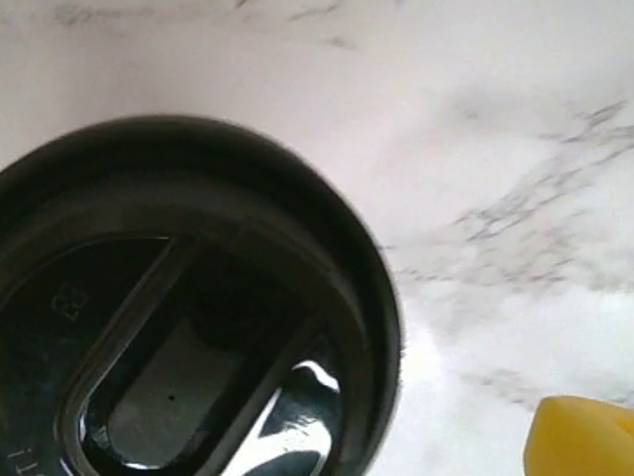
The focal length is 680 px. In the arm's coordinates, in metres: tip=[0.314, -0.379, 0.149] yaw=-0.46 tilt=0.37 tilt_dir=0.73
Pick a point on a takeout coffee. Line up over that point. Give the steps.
Takeout coffee: pixel (157, 358)
Where the gripper would land: (219, 386)
Gap right in the image ~ -0.010 m
Gap up in the image ~ 0.004 m
Image right, in the arm's axes = (cos(yaw), sin(yaw)) = (cos(-0.46), sin(-0.46)) = (0.896, -0.444)
Image up, in the arm's axes = (-sin(yaw), cos(yaw)) = (0.444, 0.896)
Move = gap right * image right + gap up * image up = -0.010 * (0.896, -0.444) + 0.004 * (0.444, 0.896) = (-0.007, 0.008) m
New position = tip + move = (0.314, -0.379) + (-0.007, 0.008) = (0.307, -0.371) m
Distance to move = sqrt((-0.007)**2 + 0.008**2) = 0.011 m
Lined up before the move (within 0.02 m)? 0.011 < 0.02, so yes
